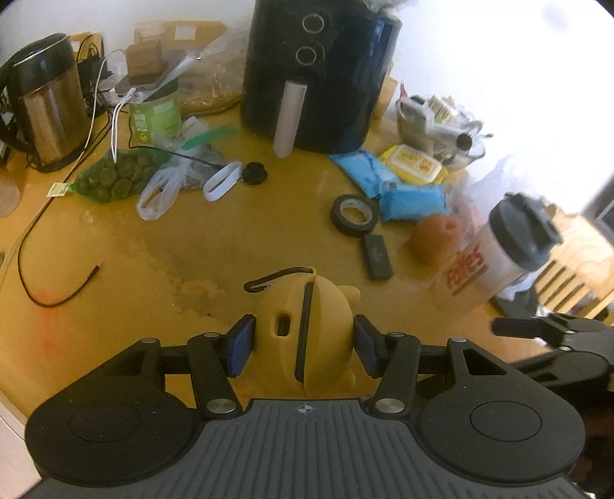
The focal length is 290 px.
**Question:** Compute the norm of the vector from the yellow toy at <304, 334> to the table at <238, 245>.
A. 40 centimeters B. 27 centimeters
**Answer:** B

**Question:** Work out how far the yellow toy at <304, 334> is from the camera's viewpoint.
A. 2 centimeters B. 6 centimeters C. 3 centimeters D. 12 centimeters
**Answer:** D

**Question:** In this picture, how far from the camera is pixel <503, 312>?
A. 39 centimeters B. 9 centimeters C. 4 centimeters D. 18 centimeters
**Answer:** A

